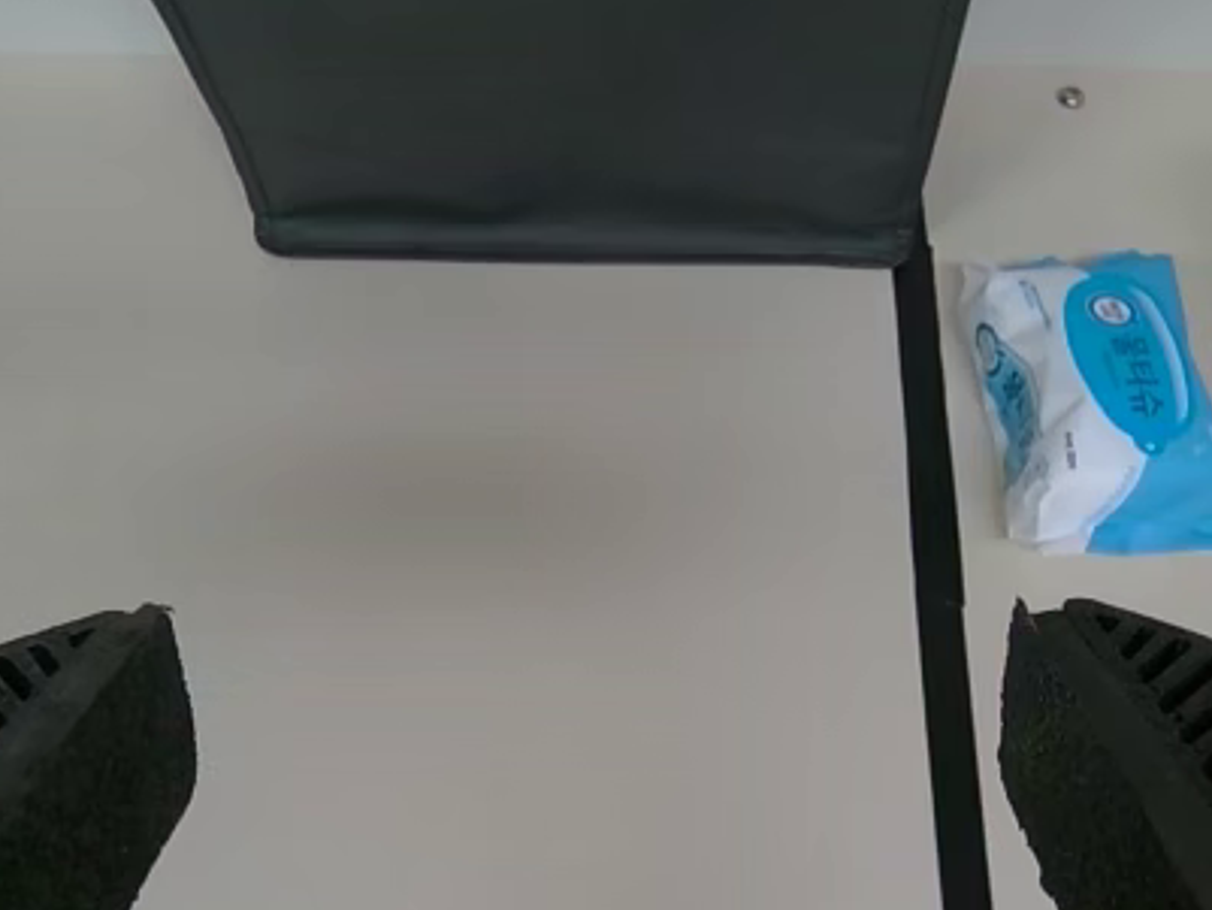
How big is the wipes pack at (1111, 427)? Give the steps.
Actual size ≈ 11.6 cm
Edge pixels: (1079, 268), (1137, 553)
Apparent size = √((1137 - 1079)² + (553 - 268)²) = 291 px
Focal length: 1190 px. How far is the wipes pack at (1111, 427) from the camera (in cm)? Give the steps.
Distance = focal length · actual size / apparent size = 1190 · 11.6 / 291 = 47.4 cm
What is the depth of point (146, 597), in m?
0.466
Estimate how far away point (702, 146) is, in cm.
48.2
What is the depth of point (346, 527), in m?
0.479
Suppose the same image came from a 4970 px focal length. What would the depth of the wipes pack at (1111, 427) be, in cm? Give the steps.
Distance = focal length · actual size / apparent size = 4970 · 11.6 / 291 = 198.1 cm
